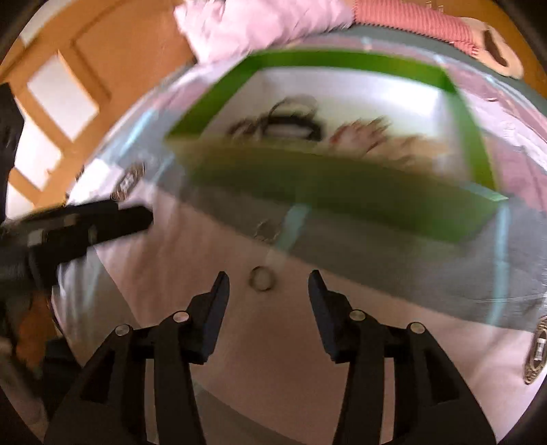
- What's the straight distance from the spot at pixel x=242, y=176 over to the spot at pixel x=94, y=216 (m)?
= 0.119
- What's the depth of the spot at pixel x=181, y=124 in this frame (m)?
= 0.175
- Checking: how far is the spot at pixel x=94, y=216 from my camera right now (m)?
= 0.073
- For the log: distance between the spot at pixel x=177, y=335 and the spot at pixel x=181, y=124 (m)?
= 0.183
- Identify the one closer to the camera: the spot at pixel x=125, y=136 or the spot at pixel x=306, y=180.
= spot at pixel x=306, y=180
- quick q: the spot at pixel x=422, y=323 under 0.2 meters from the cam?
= yes
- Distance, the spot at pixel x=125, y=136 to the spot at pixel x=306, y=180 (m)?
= 0.429
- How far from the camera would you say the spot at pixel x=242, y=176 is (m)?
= 0.170
